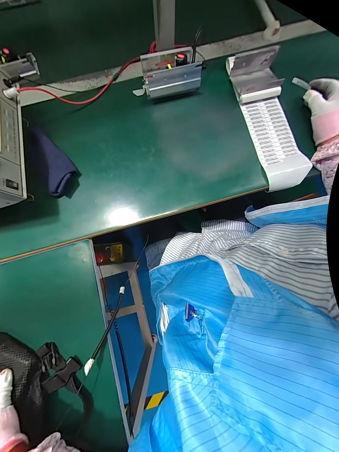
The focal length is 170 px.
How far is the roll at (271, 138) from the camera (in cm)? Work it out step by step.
Edges: (259, 100), (290, 188)
Physical span ≈ 23.3 cm
Span in the image = √((290 − 259)² + (188 − 100)²) = 93 px
Depth = focal length × physical span ÷ span in the image = 170 × 23.3 ÷ 93 = 42.6 cm
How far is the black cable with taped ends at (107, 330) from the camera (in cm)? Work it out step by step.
Edges: (125, 287), (85, 374)
Physical span ≈ 20.9 cm
Span in the image = √((125 − 85)² + (374 − 287)²) = 96 px
Depth = focal length × physical span ÷ span in the image = 170 × 20.9 ÷ 96 = 37.0 cm
